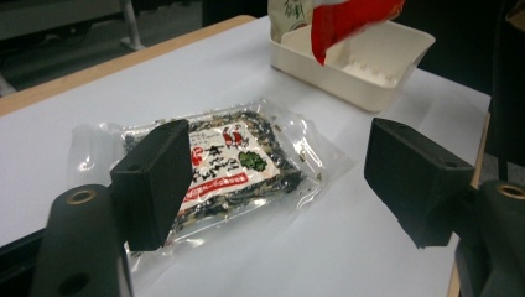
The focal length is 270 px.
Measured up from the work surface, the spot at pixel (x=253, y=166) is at 2 cm.
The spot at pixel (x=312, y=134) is 2 cm above the work surface.
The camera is 24 cm above the work surface.
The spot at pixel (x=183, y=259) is 0 cm above the work surface.
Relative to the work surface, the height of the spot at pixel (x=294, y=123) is 2 cm.
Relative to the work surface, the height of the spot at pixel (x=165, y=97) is 0 cm.
